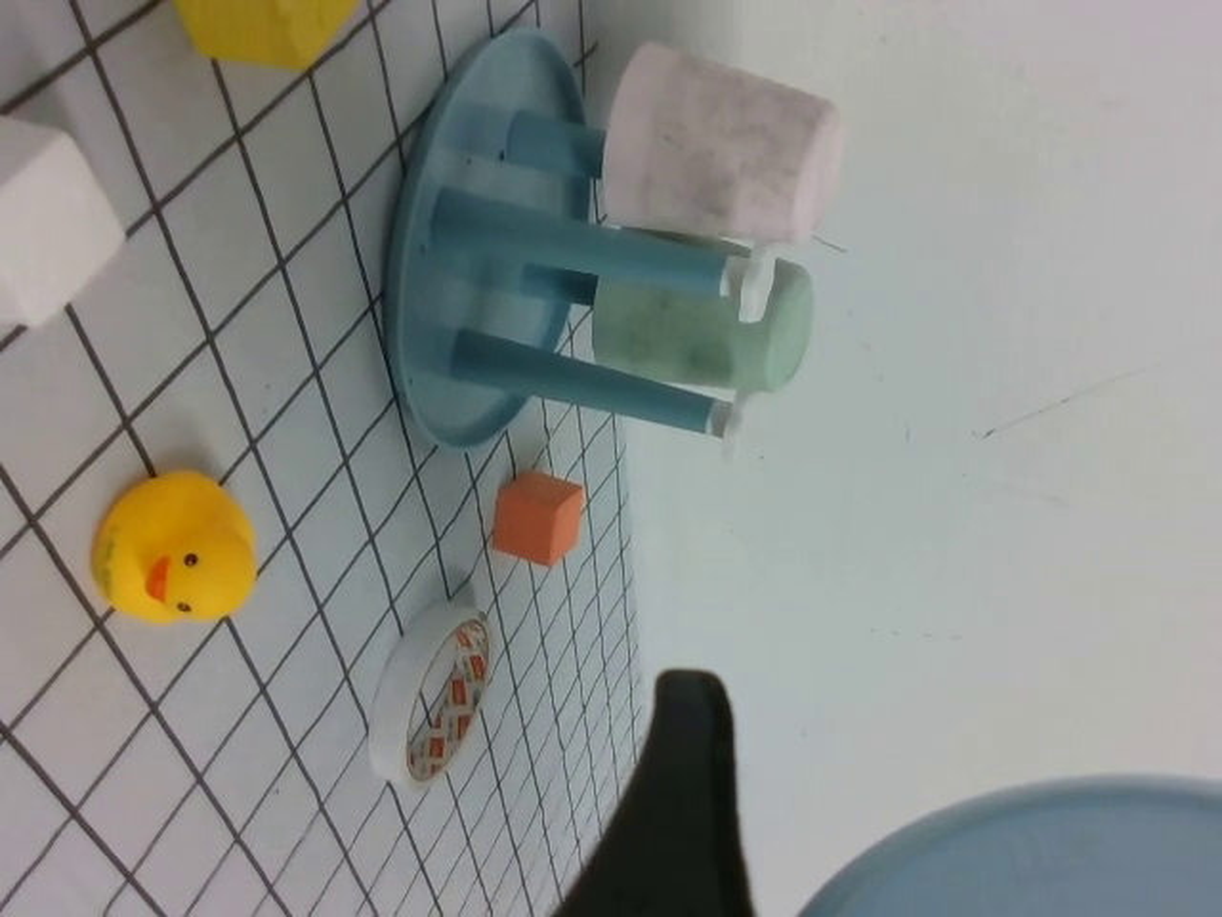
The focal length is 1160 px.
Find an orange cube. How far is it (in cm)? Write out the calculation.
Location: (539, 516)
Opposite edges: (494, 505), (579, 529)
Size in pixels = √((579 − 494)² + (529 − 505)²) = 88 px
True size ≈ 5.0 cm
Depth = focal length × true size / size in pixels = 1160 × 5.0 / 88 = 65.9 cm
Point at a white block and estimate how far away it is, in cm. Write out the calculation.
Location: (48, 222)
Opposite edges: (63, 132), (63, 308)
Size in pixels = 308 − 132 = 176 px
True size ≈ 4.0 cm
Depth = focal length × true size / size in pixels = 1160 × 4.0 / 176 = 26.4 cm
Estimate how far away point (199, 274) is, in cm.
35.9
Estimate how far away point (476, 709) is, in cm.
62.7
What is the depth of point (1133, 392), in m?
0.63
